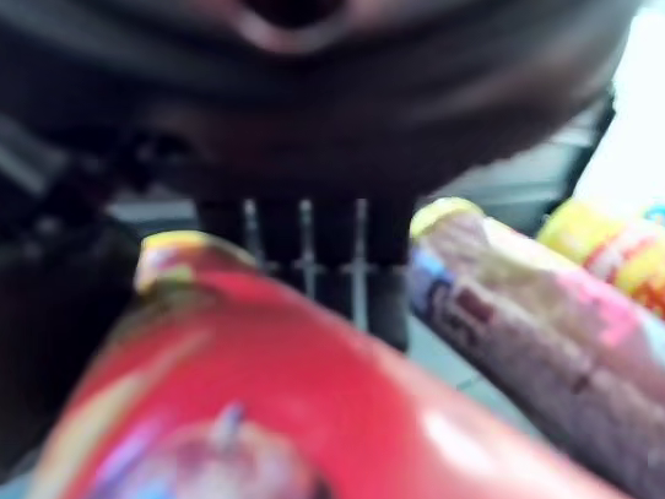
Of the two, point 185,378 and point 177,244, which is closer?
point 185,378

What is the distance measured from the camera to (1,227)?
2.39 inches

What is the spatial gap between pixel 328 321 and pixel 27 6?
0.208 ft

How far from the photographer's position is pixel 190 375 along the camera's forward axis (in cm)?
6.3

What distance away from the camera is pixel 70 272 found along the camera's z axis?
6.7 centimetres

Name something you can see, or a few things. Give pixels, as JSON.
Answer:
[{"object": "pale wrapped pack", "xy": [553, 357]}, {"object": "red snack bag", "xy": [309, 441]}]

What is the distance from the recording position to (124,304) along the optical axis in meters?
0.076

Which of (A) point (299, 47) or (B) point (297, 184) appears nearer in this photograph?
(A) point (299, 47)

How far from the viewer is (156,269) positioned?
0.086 meters

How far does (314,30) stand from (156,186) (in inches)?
1.55

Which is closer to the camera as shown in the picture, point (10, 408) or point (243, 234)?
point (10, 408)

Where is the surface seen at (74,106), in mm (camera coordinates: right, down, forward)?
(-35, -20, 52)

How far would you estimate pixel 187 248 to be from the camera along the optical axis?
0.096m

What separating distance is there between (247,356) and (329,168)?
3.7 cm

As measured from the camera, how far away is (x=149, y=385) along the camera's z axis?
0.062 meters

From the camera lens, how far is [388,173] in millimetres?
66

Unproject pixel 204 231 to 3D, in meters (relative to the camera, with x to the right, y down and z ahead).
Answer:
(-0.036, -0.005, 0.105)
